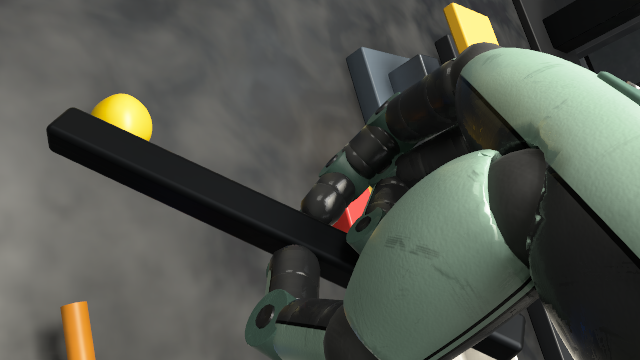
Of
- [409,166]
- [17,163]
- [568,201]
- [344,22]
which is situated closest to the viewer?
[568,201]

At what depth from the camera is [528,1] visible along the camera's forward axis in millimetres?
792

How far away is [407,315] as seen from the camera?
0.083m

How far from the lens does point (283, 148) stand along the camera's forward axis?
35.4 centimetres

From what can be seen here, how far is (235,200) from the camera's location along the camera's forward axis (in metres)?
0.144

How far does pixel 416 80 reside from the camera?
415 mm

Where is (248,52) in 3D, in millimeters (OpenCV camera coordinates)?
(-49, -87, 364)

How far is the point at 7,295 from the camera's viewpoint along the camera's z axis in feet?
0.712

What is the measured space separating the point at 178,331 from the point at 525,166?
222 mm

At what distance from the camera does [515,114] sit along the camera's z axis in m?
0.086

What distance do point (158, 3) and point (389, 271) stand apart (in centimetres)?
29.3

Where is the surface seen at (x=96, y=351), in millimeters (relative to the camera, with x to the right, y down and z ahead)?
(-97, 74, 232)

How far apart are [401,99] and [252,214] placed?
0.050m

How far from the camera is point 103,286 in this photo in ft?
0.801

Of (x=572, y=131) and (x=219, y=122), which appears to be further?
(x=219, y=122)

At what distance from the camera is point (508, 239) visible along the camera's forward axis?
7.6 centimetres

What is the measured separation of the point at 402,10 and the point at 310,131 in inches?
8.99

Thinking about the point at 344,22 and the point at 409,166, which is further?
the point at 344,22

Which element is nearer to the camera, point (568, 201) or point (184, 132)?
point (568, 201)

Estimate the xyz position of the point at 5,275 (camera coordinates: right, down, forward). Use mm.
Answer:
(-129, 39, 219)

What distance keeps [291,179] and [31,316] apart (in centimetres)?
17.2

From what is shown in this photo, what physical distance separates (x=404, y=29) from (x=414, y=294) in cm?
48.0

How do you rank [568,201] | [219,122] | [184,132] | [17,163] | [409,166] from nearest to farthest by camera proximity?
[568,201] → [409,166] → [17,163] → [184,132] → [219,122]
